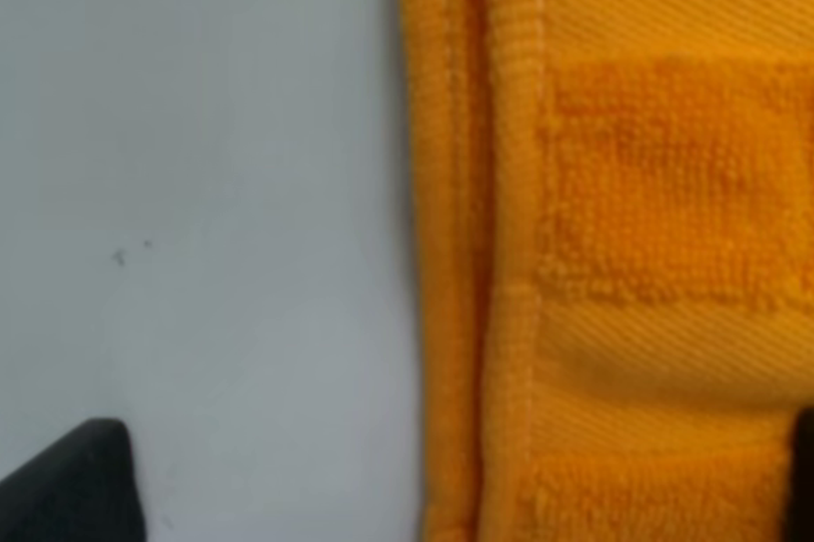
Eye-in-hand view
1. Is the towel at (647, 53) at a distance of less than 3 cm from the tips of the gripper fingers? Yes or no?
no
